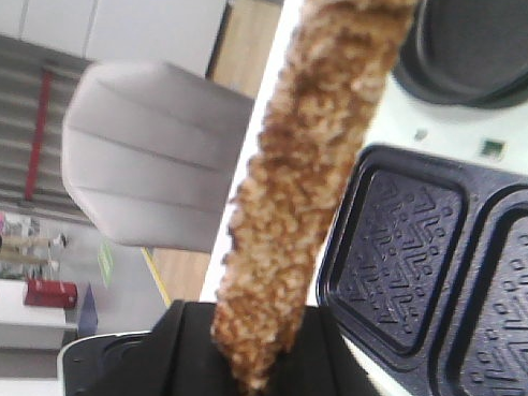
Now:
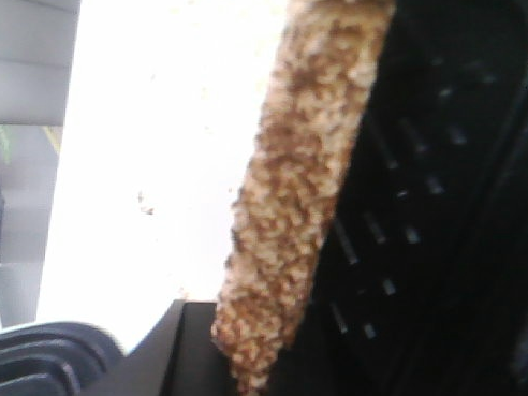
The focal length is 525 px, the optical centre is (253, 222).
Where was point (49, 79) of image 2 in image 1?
[177, 215]
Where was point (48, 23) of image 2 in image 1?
[181, 173]
